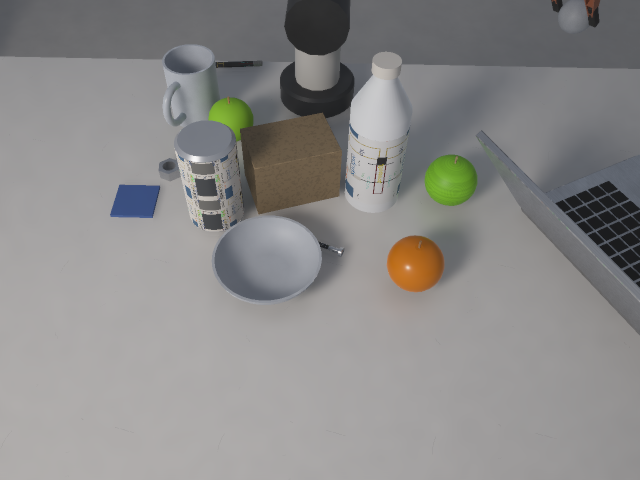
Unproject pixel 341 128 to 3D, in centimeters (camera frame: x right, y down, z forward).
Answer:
(3.0, -15.6, 84.6)

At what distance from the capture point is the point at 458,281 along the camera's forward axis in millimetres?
686

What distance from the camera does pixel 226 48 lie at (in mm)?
2066

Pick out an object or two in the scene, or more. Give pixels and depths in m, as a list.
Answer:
- bowl [266,259]: 0.696 m
- can [210,174]: 0.646 m

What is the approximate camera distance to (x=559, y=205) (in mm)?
744

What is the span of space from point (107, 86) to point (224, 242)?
0.37 meters

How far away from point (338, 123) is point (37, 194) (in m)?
0.41

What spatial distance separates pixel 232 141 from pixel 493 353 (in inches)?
13.91

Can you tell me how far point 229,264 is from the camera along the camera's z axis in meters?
0.68

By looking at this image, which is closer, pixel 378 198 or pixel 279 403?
pixel 279 403

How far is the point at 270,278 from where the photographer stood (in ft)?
2.23

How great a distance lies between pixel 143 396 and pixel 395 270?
0.935 feet

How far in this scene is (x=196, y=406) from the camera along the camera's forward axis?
0.59m

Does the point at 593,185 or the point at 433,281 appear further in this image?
the point at 593,185

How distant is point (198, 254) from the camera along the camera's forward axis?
2.308ft

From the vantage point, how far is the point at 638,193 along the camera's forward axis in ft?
2.50

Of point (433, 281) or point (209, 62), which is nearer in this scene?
point (433, 281)

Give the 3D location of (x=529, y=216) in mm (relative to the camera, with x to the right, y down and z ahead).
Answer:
(256, -29, 742)
